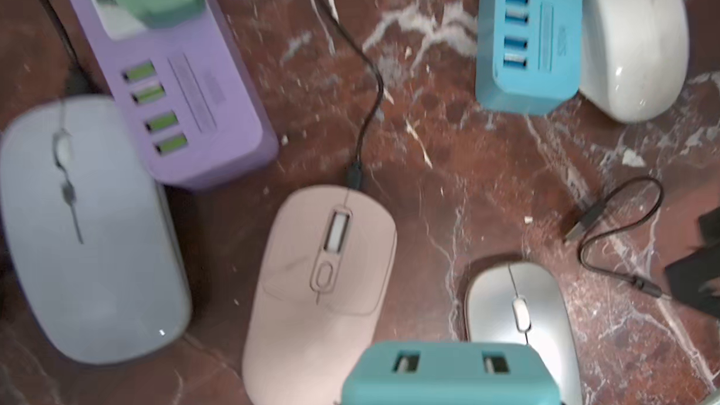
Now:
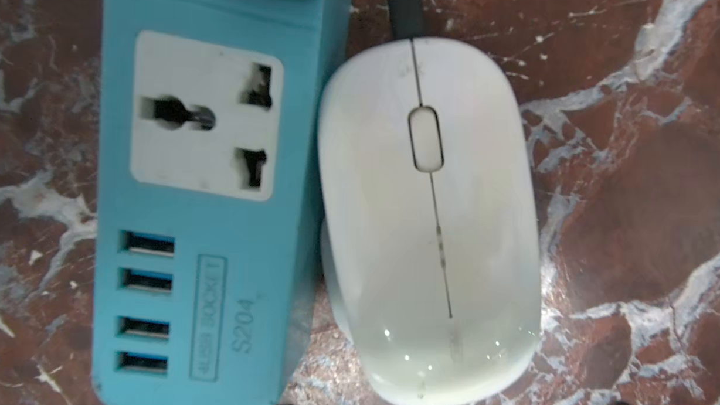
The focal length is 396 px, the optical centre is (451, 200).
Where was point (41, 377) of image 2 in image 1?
[408, 128]
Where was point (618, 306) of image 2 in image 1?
[710, 75]
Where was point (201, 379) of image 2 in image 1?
[543, 70]
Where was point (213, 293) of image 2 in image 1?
[547, 23]
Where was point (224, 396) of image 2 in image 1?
[555, 81]
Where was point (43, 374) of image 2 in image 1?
[409, 126]
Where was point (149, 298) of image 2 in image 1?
[518, 26]
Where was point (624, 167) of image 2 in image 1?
out of view
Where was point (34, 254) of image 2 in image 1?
[408, 50]
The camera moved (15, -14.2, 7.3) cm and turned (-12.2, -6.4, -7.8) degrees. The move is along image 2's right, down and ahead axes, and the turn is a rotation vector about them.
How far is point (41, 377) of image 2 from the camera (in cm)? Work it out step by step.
Same point in image 1: (408, 128)
Lens distortion: small, but non-square pixels can throw off triangulation
Estimated depth ≈ 13.6 cm
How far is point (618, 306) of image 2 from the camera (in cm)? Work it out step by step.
Same point in image 1: (710, 75)
Lens distortion: small, but non-square pixels can throw off triangulation
Estimated depth ≈ 15.1 cm
